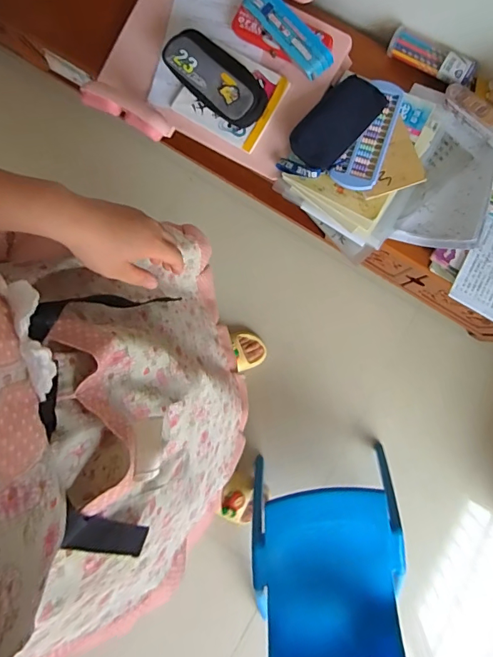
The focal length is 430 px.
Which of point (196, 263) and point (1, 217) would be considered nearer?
point (1, 217)

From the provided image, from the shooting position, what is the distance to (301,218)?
4.287 ft

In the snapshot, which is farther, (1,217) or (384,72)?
(384,72)

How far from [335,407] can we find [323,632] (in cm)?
49.6

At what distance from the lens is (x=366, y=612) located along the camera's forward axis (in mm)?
995

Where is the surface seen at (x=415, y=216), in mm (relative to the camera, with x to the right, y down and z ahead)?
(342, -224, 802)

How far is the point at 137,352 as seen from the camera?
0.48m

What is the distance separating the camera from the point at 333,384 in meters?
1.36

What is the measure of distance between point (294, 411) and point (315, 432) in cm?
8.7

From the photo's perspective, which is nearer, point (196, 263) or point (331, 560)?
point (196, 263)

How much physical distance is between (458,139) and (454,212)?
0.536 ft

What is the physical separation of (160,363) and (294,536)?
687mm

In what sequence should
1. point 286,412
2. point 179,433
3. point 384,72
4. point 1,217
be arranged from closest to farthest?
point 1,217
point 179,433
point 384,72
point 286,412

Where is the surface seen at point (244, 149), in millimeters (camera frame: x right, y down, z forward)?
(-3, -367, 840)

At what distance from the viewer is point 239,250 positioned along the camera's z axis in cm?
141.2

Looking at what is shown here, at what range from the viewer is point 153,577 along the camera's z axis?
2.165ft

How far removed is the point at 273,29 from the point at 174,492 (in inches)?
30.07

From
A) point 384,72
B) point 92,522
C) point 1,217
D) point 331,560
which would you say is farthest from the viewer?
point 331,560

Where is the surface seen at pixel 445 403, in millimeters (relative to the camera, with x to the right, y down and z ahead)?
(658, 237, 1407)

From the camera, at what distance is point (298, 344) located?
1.41m

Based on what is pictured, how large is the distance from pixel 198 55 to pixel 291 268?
0.75 metres

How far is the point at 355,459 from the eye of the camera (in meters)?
1.25

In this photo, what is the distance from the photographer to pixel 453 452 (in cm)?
140.3
